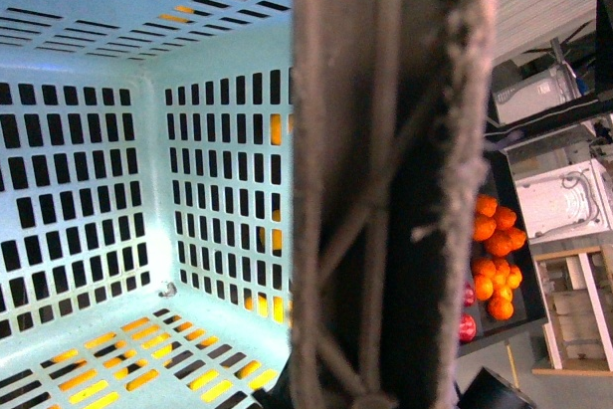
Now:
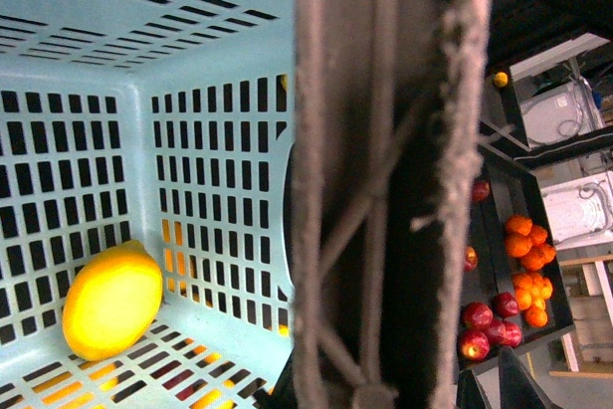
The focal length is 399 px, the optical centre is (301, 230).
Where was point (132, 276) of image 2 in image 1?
moved
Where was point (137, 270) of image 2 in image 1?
moved
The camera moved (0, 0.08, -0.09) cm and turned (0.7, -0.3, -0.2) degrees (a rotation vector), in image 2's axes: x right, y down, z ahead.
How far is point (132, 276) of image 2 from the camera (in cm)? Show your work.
Match in image 1: it moved, so can't triangulate
Depth by eye ≈ 28.7 cm
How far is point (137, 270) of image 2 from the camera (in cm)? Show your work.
Match in image 1: it moved, so can't triangulate
Depth by eye ≈ 29.2 cm
